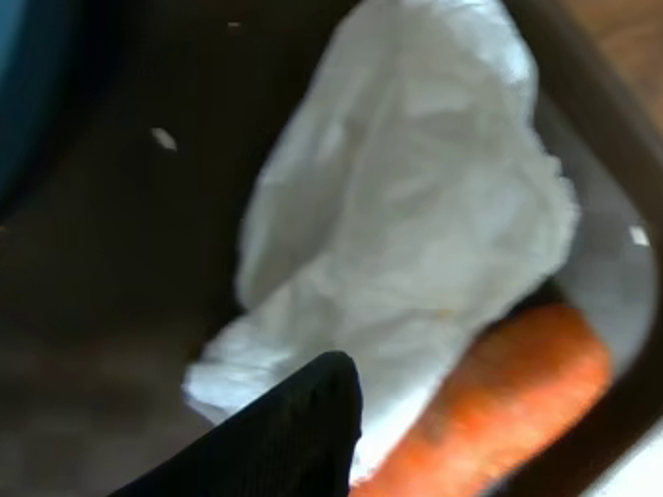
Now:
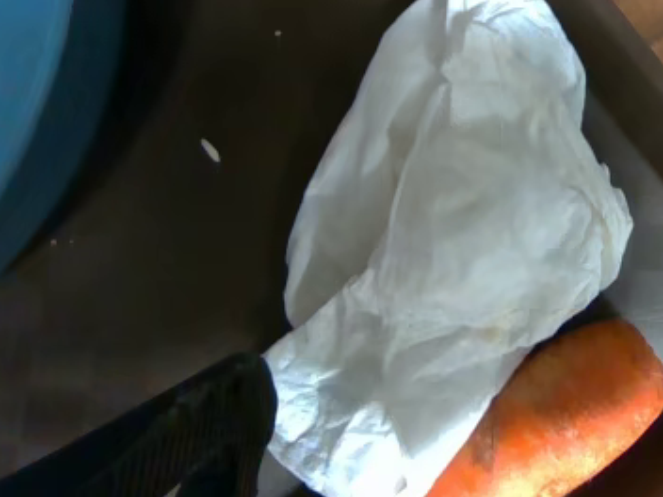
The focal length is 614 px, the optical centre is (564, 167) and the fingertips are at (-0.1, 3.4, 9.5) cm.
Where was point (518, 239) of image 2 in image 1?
[468, 225]
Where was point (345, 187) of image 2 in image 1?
[300, 176]
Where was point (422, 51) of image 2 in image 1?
[376, 45]
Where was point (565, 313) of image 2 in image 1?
[514, 296]
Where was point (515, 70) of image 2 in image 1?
[466, 64]
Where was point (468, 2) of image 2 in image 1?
out of view
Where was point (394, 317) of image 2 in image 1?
[348, 299]
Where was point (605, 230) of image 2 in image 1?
[551, 217]
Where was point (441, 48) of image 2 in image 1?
[394, 41]
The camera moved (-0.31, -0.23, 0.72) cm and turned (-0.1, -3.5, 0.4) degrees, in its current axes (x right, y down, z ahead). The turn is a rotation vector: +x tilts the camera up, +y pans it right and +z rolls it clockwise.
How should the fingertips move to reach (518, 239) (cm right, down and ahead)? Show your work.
Same point in image 1: (468, 225)
Lens distortion: small
Corrected for the turn = (468, 225) rotated by (0.1, 3.5, -0.4) degrees = (507, 224)
Parallax in y = 224 - 239 = -15 px
Pixels from centre = 224 - 167 = 57 px
Depth = (focal length × move down - pixels from centre × move ahead) / parallax = (614 × (-0.23) - 57 × 0.72) / (-15) = (-141.22 - 41.04) / (-15) = -182.26 / (-15) = 12.2 cm
Right of the camera = (x - centre x) × depth / focal length = (518 - 564) × 12.2 / 614 = -0.9 cm
Down from the camera = (y - centre y) × depth / focal length = (239 - 167) × 12.2 / 614 = 1.4 cm
Offset = (right, down, depth) - fingertips = (-0.9, 1.4, 12.2) - (-0.1, 3.4, 9.5) = (-0.8, -2.0, 2.7) cm
If I closed now, would that point be between the fingertips? no
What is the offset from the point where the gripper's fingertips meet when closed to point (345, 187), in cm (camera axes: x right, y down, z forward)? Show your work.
Same point in image 1: (300, 176)
Lens distortion: small, but the point shifts too little to triangulate reliably
Estimated depth ≈ 13.9 cm
Right of the camera = (x - centre x) × depth / focal length = (345 - 564) × 13.9 / 614 = -5.0 cm
Down from the camera = (y - centre y) × depth / focal length = (187 - 167) × 13.9 / 614 = 0.5 cm
Offset = (right, down, depth) - fingertips = (-5.0, 0.5, 13.9) - (-0.1, 3.4, 9.5) = (-4.9, -2.9, 4.4) cm
If I closed now, would that point be between the fingertips? no
